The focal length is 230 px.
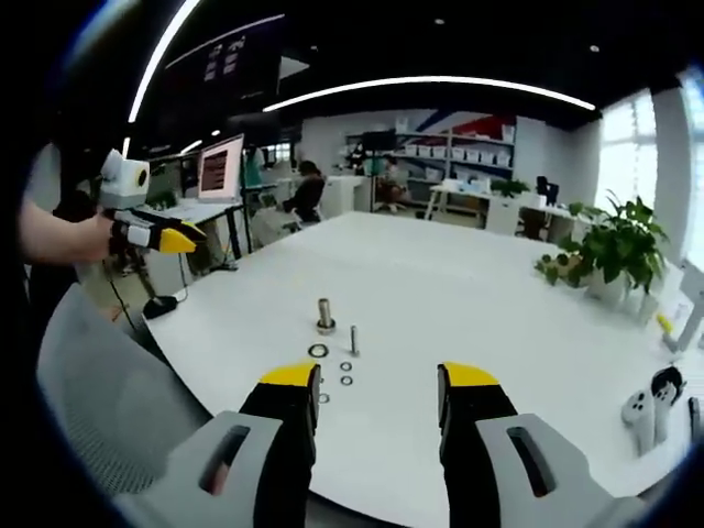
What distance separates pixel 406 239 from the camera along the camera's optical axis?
35.98 inches

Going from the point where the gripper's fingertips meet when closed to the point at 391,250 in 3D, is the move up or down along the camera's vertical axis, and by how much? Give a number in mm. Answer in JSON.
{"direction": "up", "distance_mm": 97}

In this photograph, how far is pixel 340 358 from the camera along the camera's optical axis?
0.356 m

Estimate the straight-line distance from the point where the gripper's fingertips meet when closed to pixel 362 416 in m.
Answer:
0.197

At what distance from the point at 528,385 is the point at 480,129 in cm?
571.4

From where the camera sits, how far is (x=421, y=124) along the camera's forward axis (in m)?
4.914

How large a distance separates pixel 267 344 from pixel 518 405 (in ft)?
1.408

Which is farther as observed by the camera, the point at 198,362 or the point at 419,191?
the point at 419,191

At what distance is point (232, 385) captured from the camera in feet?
0.900

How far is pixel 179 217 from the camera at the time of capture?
61.6 centimetres

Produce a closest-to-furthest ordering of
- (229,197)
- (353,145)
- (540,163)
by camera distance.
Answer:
(229,197), (540,163), (353,145)

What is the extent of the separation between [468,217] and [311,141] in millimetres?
4826

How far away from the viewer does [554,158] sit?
11.886ft

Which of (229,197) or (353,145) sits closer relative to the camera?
(229,197)

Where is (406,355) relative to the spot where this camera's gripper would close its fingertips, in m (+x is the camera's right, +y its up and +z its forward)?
(0.047, -0.101, 0.235)

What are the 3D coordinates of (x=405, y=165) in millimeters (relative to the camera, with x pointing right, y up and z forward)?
(845, 2407, 5396)

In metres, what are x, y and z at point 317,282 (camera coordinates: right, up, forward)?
(-0.139, -0.051, 0.586)

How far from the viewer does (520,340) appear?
0.376m

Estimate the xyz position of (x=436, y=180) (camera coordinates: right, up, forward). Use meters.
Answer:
(1.553, 1.951, 5.192)

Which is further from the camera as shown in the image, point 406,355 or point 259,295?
point 259,295

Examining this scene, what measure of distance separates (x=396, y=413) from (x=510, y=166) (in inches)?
219.85

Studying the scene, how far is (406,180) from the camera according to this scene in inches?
214.55

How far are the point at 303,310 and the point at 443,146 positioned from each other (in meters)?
5.537

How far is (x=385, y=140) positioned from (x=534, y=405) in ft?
14.613

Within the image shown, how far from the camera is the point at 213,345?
1.124 ft

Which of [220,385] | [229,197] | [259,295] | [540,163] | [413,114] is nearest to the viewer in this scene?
[220,385]

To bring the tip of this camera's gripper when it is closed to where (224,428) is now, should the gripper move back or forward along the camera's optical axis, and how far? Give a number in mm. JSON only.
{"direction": "back", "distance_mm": 81}
